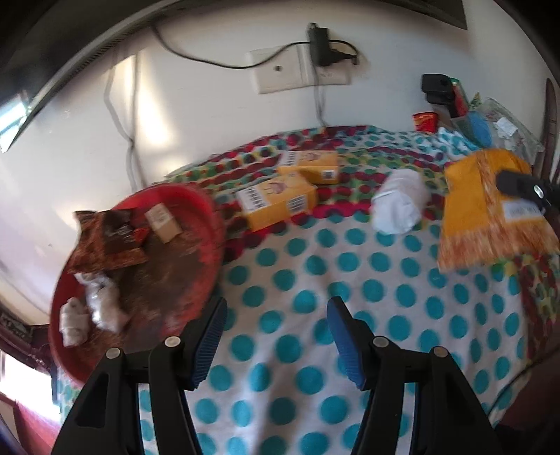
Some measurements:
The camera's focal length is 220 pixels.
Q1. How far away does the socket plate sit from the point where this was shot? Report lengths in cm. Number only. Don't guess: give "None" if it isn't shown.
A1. 27.8

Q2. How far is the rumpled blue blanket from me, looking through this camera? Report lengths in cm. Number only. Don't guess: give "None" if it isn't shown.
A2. None

